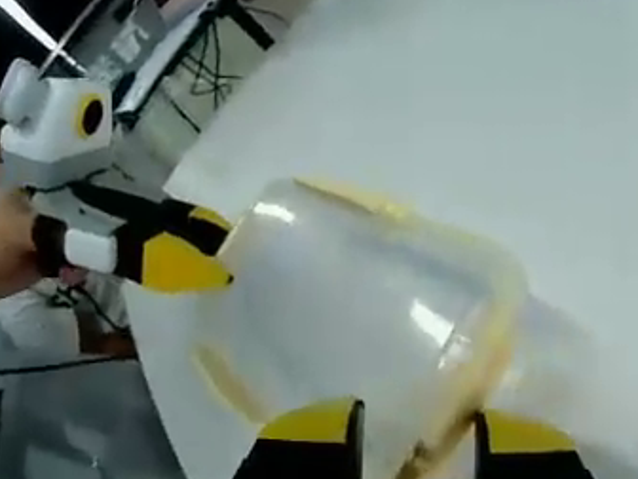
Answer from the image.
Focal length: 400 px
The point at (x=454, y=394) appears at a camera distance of 11.8cm.
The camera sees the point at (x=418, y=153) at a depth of 28.2cm.
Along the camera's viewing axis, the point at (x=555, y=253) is 17.8cm out.
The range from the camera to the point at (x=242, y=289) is 20.9cm.
